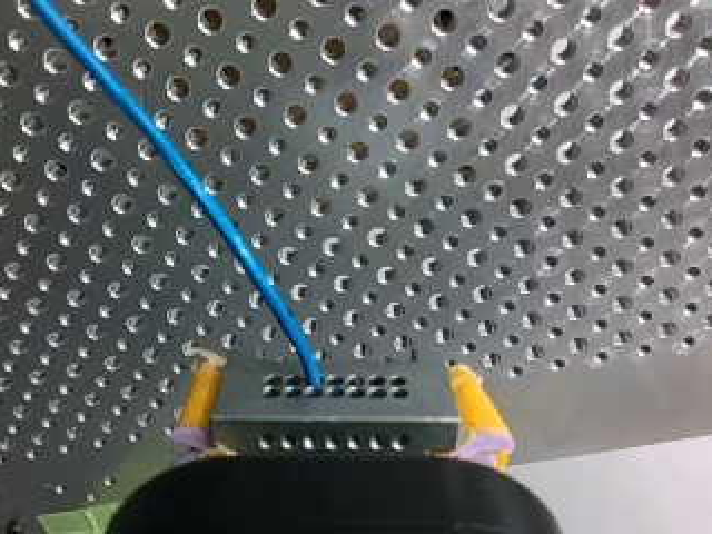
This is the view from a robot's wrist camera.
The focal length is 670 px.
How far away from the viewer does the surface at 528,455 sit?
approx. 36.3 cm
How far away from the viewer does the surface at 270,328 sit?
approx. 31.4 cm
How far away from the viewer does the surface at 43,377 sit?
approx. 33.0 cm
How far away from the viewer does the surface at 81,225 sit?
approx. 28.1 cm
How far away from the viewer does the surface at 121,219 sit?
approx. 28.0 cm
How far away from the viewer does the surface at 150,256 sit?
approx. 29.0 cm
